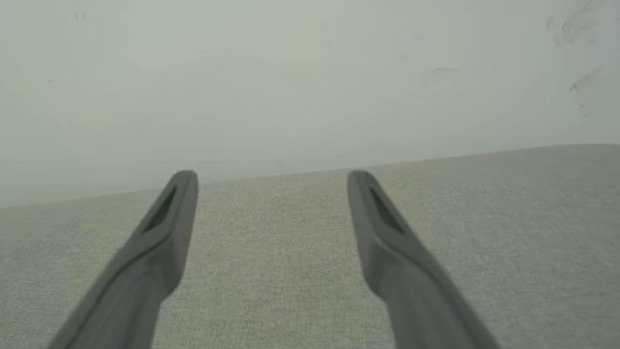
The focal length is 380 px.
The point at <500, 206> appears at a camera distance of 37.4 cm.
Between the point at <548, 155> and the point at <367, 329>, the nearer to the camera turns out to be the point at <367, 329>.
Along the camera's viewing axis, the point at <515, 200> is 37.9 cm out.
